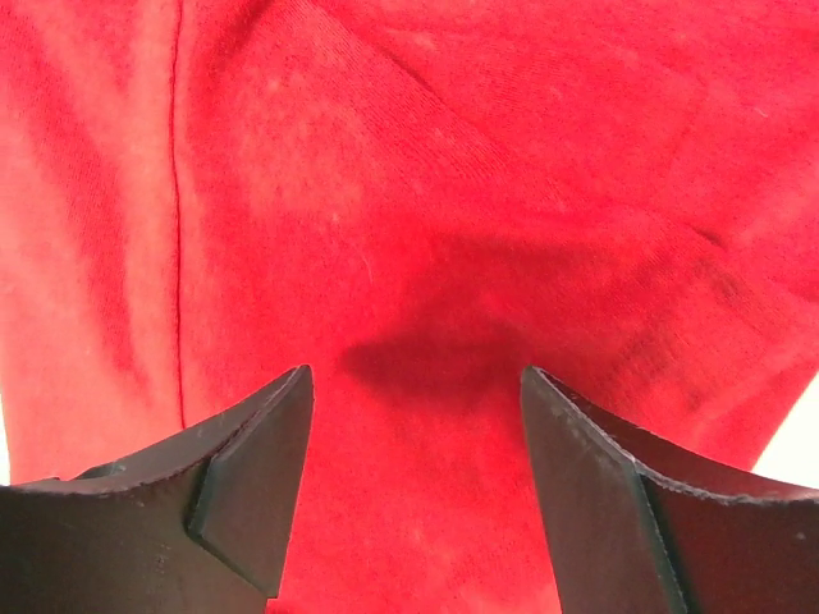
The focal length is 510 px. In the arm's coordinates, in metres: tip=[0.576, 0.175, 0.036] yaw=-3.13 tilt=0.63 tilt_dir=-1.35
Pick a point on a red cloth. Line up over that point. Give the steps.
Red cloth: at (413, 198)
Going straight down, the gripper lands at: (418, 366)
Error right in the image ≈ 0.000 m
Error up in the image ≈ 0.051 m
Image right, in the arm's axes = (cos(yaw), sin(yaw)) = (cos(-3.13), sin(-3.13)) = (-1.000, -0.012)
Image up, in the arm's axes = (-sin(yaw), cos(yaw)) = (0.012, -1.000)
Move = error right * image right + error up * image up = 0.000 * (-1.000, -0.012) + 0.051 * (0.012, -1.000) = (0.001, -0.051) m
Target = tip + move = (0.576, 0.175) + (0.001, -0.051) = (0.577, 0.124) m
Length of the move = sqrt(0.001^2 + (-0.051)^2) = 0.051 m
Lined up before the move (within 0.02 m)? 0.051 >= 0.02, so no
